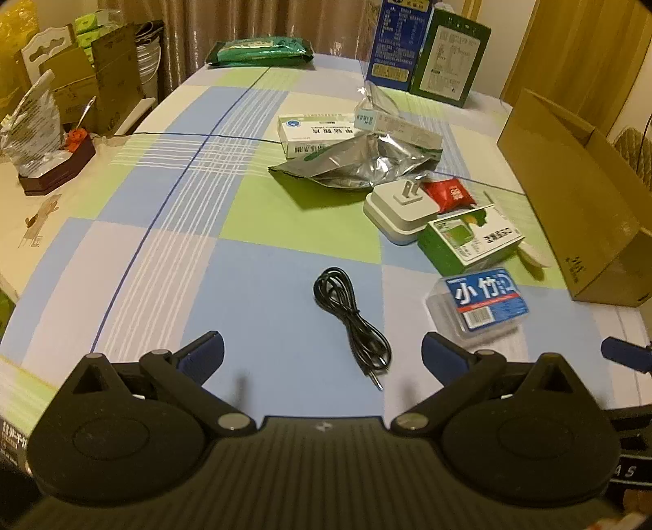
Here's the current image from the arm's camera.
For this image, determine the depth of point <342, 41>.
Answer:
122.4 cm
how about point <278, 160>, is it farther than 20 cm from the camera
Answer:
Yep
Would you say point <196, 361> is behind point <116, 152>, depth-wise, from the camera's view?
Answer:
Nope
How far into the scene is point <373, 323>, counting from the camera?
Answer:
22.9 cm
